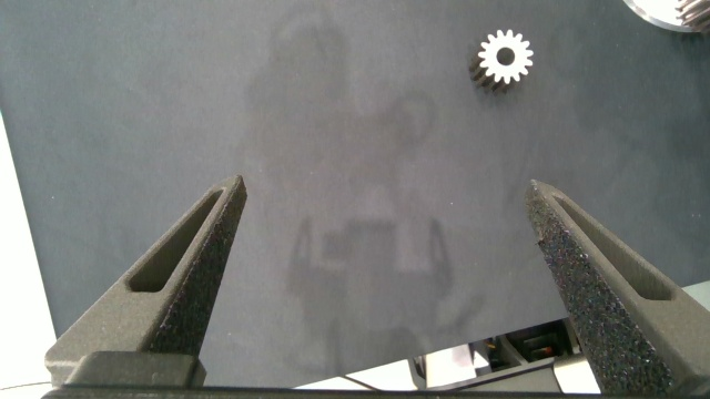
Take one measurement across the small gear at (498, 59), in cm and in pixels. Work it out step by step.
True size ≈ 3.9 cm
Opposite edges: (482, 50), (526, 74)
Size in pixels = √((526 - 482)² + (74 - 50)²) = 50 px
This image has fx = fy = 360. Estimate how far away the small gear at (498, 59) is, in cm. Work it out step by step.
Distance from the camera = focal length · true size / size in pixels = 360 · 3.9 / 50 = 28.1 cm
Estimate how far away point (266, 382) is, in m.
0.29
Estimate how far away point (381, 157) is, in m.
0.30
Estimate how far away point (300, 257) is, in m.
0.30
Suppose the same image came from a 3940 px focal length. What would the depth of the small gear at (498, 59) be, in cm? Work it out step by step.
Distance from the camera = focal length · true size / size in pixels = 3940 · 3.9 / 50 = 307.3 cm
